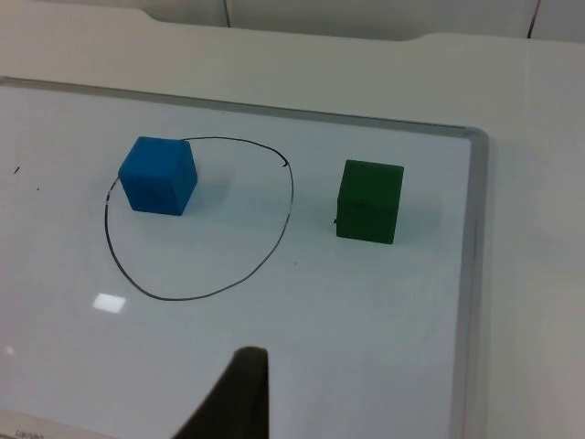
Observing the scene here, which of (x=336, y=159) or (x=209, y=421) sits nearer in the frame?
(x=209, y=421)

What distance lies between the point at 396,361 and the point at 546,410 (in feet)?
0.335

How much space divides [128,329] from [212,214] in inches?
5.17

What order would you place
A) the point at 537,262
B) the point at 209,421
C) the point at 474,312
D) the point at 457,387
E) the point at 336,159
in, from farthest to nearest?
the point at 336,159, the point at 537,262, the point at 474,312, the point at 457,387, the point at 209,421

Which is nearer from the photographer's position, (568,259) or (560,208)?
(568,259)

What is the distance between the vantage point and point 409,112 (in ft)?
1.955

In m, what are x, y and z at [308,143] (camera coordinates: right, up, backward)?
(0.017, 0.095, -0.571)

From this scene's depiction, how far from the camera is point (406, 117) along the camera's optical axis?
591 mm

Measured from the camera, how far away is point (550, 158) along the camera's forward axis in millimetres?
538

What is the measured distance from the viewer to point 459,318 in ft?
1.395

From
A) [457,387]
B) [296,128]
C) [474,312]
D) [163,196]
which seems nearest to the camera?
[457,387]

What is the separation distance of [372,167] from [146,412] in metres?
0.258

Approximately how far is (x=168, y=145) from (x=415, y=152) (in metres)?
0.239

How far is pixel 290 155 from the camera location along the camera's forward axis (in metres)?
0.559

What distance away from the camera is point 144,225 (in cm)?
50.9

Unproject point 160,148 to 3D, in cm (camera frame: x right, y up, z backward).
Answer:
(-11.7, 7.7, -49.7)

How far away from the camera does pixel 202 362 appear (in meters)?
0.414

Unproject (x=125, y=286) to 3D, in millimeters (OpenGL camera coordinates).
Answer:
(-138, -43, -465)

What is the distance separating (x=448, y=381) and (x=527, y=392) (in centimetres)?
5.3

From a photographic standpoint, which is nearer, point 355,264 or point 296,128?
point 355,264

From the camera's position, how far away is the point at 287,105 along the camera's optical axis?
619mm

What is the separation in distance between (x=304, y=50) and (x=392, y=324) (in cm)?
40.2

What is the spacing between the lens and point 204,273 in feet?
1.537
